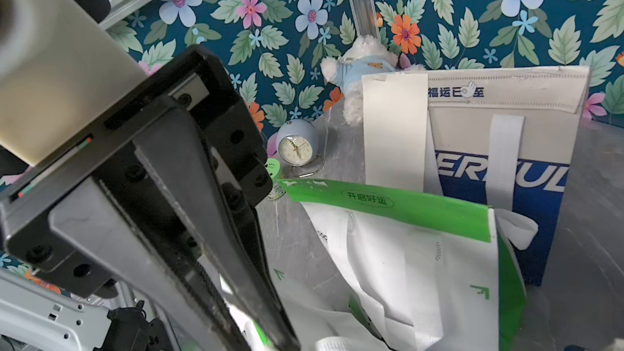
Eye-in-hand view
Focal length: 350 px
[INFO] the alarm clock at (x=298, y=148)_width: 8.0 cm
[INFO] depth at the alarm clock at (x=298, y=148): 69.6 cm
